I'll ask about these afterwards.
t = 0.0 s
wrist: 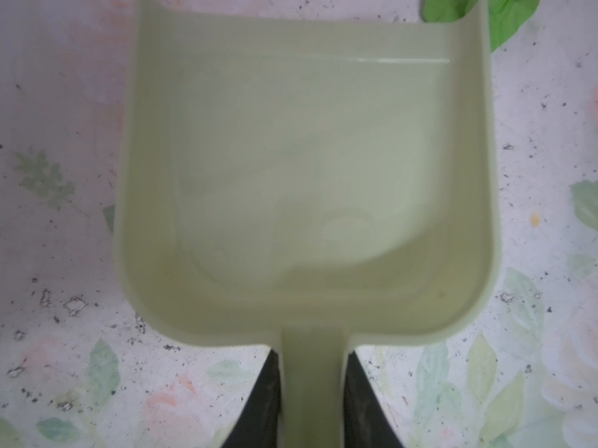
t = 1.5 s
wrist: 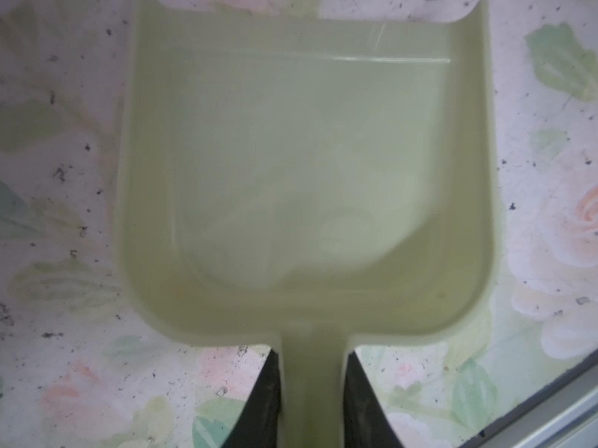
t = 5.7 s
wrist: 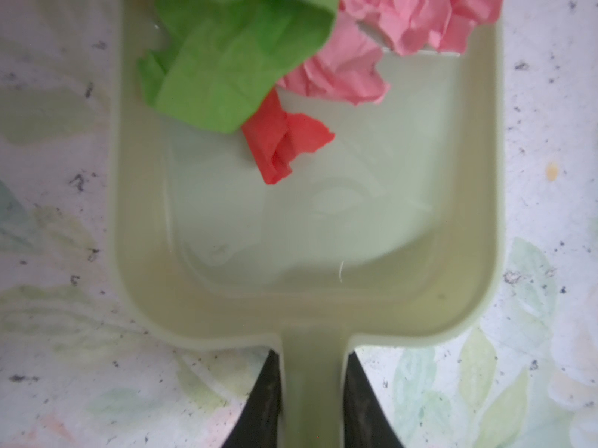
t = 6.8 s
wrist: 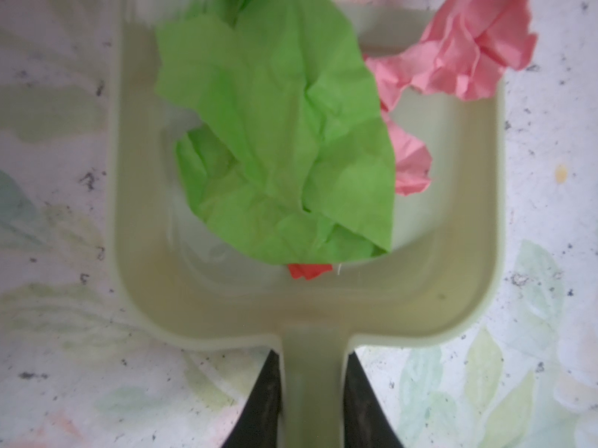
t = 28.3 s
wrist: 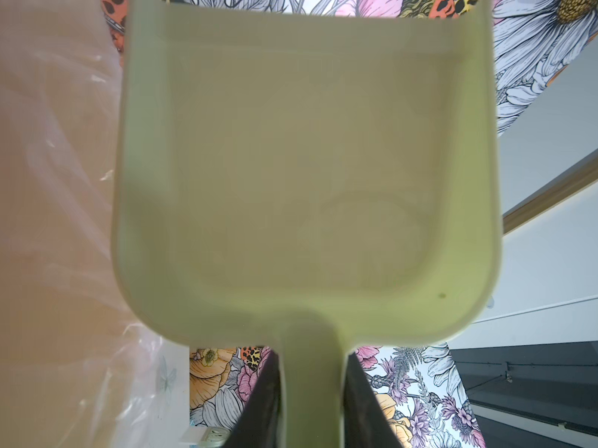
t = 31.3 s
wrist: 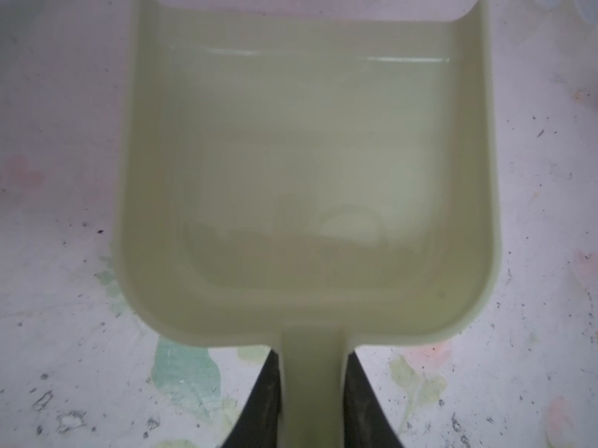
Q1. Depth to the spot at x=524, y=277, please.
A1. ~20.2 centimeters

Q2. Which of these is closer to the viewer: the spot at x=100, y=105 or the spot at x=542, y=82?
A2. the spot at x=100, y=105

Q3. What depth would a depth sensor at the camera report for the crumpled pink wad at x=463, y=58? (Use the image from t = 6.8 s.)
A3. ~7.1 centimeters

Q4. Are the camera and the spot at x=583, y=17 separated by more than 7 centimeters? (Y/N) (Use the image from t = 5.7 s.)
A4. Y

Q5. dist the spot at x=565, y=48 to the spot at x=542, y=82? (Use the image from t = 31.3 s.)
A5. ~4.4 centimeters

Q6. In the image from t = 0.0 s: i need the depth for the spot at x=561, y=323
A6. ~16.5 centimeters

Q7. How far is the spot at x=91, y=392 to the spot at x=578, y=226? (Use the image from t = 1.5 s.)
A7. ~28.0 centimeters

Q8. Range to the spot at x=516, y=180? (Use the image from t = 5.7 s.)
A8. ~11.4 centimeters

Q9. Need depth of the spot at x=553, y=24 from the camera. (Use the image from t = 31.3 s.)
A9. ~20.8 centimeters

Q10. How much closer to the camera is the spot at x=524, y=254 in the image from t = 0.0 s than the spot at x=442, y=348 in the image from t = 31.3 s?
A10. 2.5 centimeters

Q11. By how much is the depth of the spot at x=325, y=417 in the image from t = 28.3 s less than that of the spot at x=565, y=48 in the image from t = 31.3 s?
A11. 13.2 centimeters

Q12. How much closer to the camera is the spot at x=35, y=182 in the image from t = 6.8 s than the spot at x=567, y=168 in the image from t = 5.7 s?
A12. 2.0 centimeters

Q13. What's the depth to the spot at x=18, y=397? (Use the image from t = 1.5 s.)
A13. ~13.9 centimeters

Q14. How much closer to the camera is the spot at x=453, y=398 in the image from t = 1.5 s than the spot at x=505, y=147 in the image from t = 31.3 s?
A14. 4.4 centimeters

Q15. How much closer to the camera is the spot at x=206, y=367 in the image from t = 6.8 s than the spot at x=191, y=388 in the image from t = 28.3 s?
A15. 78.3 centimeters

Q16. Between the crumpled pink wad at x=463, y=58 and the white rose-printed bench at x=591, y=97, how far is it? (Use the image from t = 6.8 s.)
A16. ~9.7 centimeters

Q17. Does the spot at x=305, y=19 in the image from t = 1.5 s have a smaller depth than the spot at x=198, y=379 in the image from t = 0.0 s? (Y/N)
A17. Y

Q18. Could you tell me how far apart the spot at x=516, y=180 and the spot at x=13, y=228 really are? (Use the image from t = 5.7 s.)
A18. ~20.8 centimeters

